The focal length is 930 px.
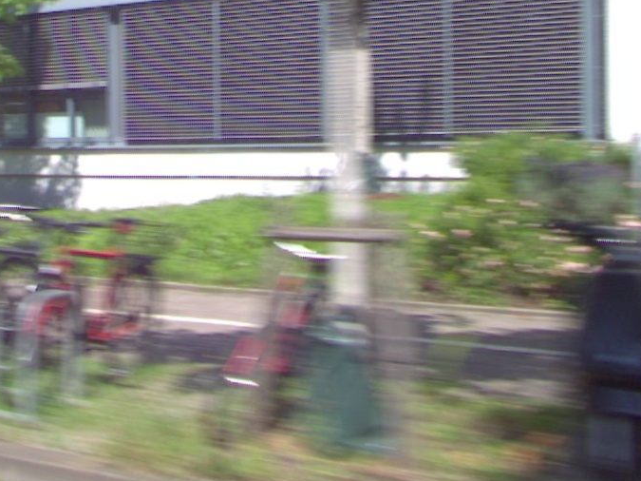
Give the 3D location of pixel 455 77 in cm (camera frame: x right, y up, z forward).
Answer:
(204, 244, 1486)

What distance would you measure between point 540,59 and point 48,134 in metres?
9.41

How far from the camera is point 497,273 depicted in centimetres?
877

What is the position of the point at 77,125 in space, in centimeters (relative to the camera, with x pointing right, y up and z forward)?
(-480, 216, 1789)

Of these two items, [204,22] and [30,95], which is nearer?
[204,22]

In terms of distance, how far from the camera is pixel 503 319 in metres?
8.18

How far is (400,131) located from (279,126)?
2.08 m

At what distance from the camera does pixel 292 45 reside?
52.7 ft

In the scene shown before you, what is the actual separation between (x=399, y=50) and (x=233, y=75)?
2.94 m

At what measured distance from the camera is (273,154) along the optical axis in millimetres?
16100

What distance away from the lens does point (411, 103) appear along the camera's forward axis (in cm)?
1521

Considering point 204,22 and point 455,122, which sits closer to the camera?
point 455,122

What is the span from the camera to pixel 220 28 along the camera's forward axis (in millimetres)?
16289

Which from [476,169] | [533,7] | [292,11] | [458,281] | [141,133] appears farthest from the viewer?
[141,133]

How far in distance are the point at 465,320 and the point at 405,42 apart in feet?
26.8

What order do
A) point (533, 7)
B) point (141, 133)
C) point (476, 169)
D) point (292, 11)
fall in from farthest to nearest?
point (141, 133) → point (292, 11) → point (533, 7) → point (476, 169)

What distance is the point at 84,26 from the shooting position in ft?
57.2

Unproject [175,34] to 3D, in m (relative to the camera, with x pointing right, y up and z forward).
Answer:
(-2.66, 3.65, 16.84)

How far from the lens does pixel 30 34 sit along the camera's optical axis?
17.8 metres

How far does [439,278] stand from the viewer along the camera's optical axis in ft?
29.6

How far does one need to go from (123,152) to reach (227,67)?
2.57 metres

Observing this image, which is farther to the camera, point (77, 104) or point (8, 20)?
point (77, 104)

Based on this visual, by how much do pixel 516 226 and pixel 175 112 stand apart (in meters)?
9.19
